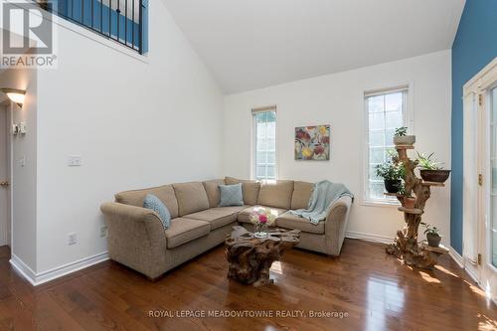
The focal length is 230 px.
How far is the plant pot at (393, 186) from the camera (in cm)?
281.5
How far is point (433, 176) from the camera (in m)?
2.60
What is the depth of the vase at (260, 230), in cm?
241.6
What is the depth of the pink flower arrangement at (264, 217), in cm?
232.2
